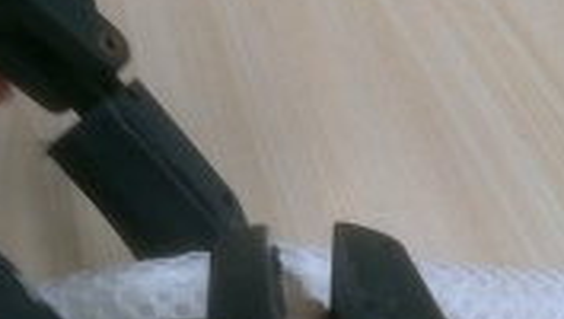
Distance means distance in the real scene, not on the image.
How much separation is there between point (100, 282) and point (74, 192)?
8.7 cm

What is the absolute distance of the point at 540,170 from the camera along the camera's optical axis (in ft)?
0.649

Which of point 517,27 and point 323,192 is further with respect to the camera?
point 517,27

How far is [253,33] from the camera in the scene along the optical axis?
0.747ft

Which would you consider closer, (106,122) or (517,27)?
(106,122)

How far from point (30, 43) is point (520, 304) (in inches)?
4.94

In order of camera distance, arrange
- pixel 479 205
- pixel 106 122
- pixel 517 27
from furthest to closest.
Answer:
pixel 517 27 → pixel 479 205 → pixel 106 122

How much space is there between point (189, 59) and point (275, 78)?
28 mm

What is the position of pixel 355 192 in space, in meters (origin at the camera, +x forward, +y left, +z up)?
(0.194, -0.020, -0.010)

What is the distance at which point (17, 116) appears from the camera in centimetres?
20.9

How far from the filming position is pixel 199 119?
0.684 feet

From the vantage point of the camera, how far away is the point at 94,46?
0.127m

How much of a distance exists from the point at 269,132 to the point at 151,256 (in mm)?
75

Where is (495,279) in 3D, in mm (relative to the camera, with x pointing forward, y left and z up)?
(175, -53, -30)

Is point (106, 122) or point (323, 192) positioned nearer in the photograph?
point (106, 122)

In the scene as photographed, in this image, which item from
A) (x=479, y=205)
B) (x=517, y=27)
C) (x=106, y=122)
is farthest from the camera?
(x=517, y=27)

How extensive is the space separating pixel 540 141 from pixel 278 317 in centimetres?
14.6

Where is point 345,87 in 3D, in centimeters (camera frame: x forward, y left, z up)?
(21.5, -1.9, 2.1)

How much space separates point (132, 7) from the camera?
0.769 feet

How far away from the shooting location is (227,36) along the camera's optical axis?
8.93 inches

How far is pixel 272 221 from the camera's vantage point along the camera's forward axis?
18.9cm

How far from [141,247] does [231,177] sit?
61 mm

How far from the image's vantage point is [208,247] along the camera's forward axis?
0.452 ft
